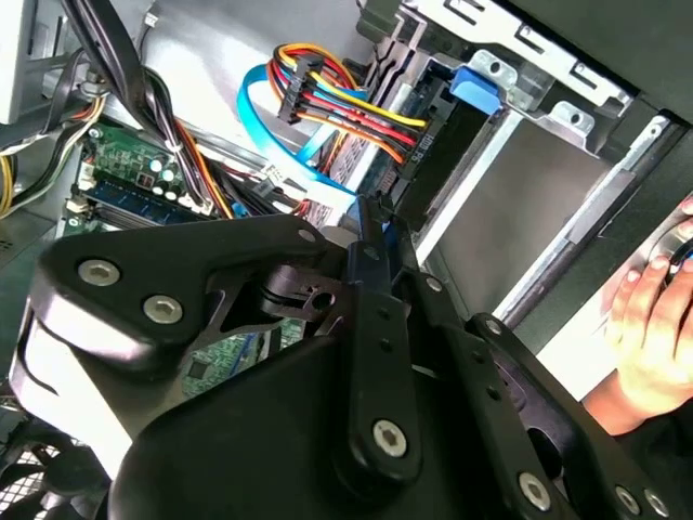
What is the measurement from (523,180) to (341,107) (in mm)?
134

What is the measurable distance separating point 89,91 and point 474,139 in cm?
21.7

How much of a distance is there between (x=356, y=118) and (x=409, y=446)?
11.5 centimetres

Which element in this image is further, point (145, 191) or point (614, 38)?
point (145, 191)

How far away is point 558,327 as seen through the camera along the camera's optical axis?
17.8cm

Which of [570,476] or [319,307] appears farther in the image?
[319,307]

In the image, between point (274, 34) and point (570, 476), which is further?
point (274, 34)

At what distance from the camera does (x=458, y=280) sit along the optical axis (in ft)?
0.87

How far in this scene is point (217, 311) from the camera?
3.72 inches

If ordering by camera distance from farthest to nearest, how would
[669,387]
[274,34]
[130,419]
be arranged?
[669,387] → [274,34] → [130,419]

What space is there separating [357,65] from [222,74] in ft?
0.31

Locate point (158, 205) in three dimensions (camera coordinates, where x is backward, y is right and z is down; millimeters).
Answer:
(-300, -131, -37)

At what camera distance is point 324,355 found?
3.32 inches

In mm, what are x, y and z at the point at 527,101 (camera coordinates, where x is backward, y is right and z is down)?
(-149, 64, -55)

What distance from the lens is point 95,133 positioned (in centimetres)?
28.2

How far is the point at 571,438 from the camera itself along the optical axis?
0.297 feet

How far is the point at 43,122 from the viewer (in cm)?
21.8

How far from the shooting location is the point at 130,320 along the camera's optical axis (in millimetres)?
66

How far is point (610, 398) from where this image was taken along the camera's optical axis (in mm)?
478

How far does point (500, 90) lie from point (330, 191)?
0.07 meters

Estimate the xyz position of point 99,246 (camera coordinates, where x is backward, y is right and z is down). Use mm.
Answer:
(-75, -44, -2)

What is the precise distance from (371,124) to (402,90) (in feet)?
0.06

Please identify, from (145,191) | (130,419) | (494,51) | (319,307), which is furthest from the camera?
(145,191)
